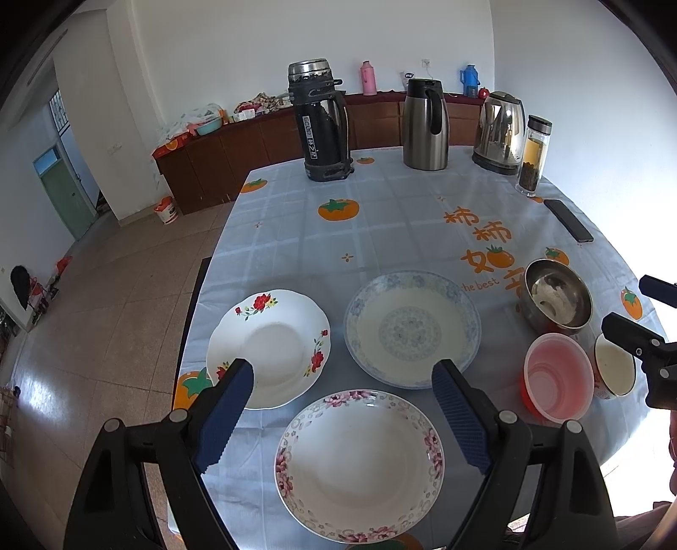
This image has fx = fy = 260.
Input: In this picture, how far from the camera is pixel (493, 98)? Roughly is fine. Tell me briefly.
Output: That's 484 mm.
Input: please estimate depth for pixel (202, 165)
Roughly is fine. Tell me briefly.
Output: 2098 mm.
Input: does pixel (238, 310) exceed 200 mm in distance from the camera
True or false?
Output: true
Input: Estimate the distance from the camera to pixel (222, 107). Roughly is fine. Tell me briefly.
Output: It's about 2008 mm away.
